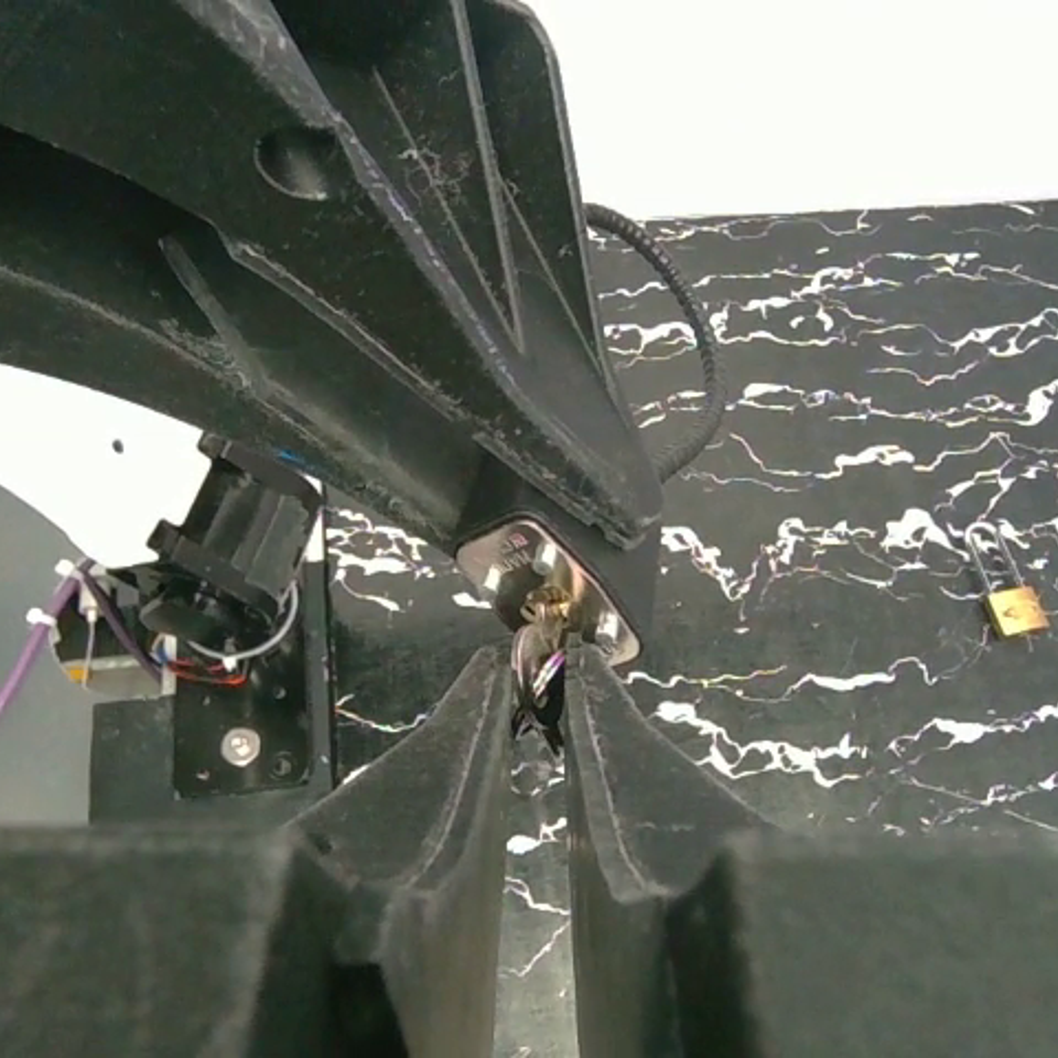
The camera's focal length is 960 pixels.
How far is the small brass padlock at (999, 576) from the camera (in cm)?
58.7
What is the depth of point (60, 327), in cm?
11.0
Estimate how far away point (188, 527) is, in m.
0.394
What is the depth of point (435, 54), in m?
0.124
